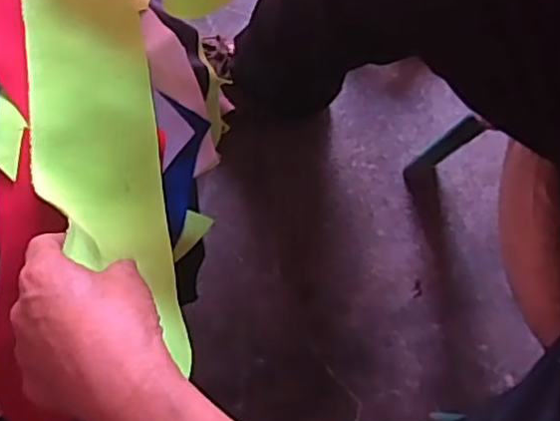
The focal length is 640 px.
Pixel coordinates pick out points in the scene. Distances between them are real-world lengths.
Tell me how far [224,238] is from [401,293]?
0.209 metres

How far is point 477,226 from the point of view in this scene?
81.1 cm

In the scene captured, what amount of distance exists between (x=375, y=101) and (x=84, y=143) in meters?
0.487

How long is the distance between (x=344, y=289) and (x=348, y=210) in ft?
0.300

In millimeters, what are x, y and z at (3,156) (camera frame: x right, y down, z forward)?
(-186, -36, 409)

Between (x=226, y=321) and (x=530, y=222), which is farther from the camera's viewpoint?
(x=226, y=321)

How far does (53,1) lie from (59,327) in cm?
26.9

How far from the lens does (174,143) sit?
0.467 meters

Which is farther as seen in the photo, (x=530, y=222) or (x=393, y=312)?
(x=393, y=312)

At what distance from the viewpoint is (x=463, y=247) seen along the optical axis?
0.807 m

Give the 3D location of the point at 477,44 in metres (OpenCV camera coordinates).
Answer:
(0.146, -0.127, 0.504)

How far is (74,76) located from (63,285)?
18.7 cm

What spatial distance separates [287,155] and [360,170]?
90mm

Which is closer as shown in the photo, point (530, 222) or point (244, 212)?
point (530, 222)

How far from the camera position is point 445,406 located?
75.5 cm

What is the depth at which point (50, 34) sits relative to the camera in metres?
0.434

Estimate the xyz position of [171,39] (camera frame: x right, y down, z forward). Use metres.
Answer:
(-0.081, -0.129, 0.466)

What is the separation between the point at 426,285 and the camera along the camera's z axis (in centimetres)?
79.2

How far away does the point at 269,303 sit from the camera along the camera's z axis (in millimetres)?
753

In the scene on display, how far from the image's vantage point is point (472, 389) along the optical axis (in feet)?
2.522

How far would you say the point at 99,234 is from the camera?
1.329ft
